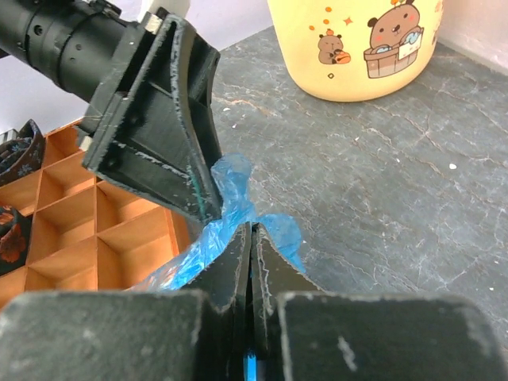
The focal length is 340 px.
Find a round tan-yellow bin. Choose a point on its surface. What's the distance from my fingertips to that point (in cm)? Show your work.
Where the fingertips would meet: at (250, 230), depth ≈ 15.0 cm
Round tan-yellow bin: at (358, 44), depth ≈ 38.4 cm
Forward = object depth - fingertip depth = 38.4 - 15.0 = 23.4 cm
Right of the fingertips ≈ 11.8 cm
Down from the fingertips ≈ -18.3 cm
Distance = √(forward² + right² + down²) = √(23.4² + 11.8² + (-18.3)²) = 32.0 cm
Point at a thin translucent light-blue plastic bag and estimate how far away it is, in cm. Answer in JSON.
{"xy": [234, 196], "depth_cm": 21.6}
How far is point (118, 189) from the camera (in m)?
0.441
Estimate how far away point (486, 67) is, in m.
0.441
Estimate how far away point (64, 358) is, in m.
0.030
